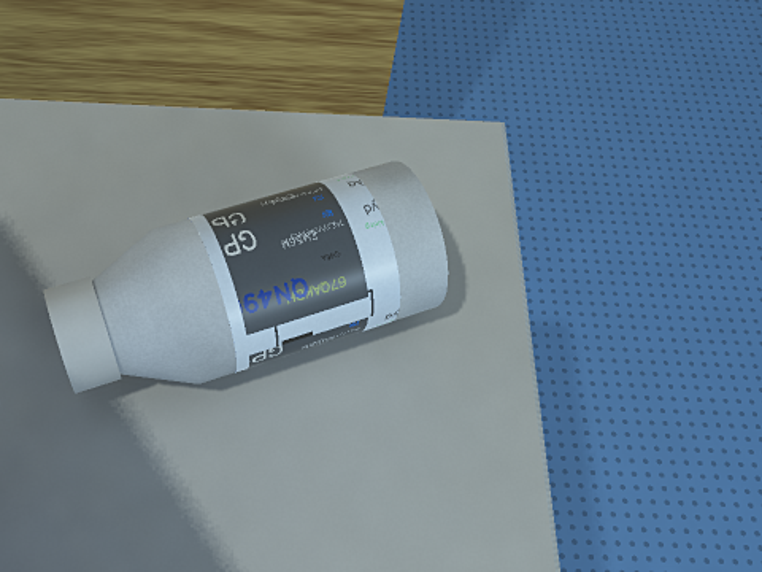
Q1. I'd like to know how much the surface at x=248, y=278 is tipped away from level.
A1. approx. 26 deg

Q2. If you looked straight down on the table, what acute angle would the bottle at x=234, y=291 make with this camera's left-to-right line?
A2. approx. 24 deg

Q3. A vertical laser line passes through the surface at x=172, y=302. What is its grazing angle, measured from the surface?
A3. approx. 55 deg

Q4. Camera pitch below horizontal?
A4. approx. 58 deg

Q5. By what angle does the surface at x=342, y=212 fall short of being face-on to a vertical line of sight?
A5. approx. 1 deg

